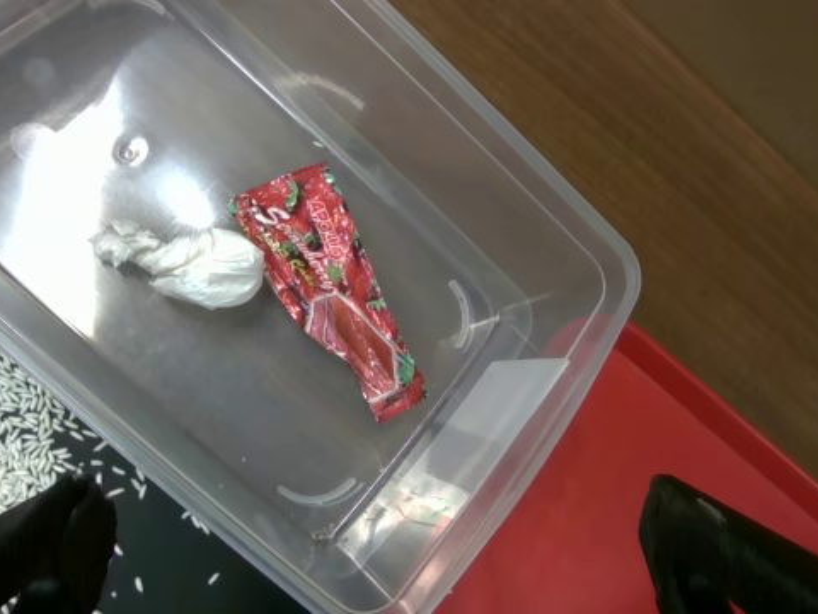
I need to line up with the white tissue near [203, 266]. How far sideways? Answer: Left: 7.7 centimeters
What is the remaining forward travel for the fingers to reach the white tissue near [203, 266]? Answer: 15.7 centimeters
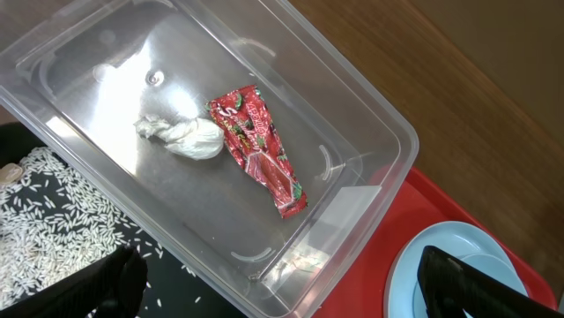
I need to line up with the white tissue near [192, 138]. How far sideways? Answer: Left: 7.7 centimeters
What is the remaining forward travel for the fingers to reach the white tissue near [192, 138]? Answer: 15.7 centimeters
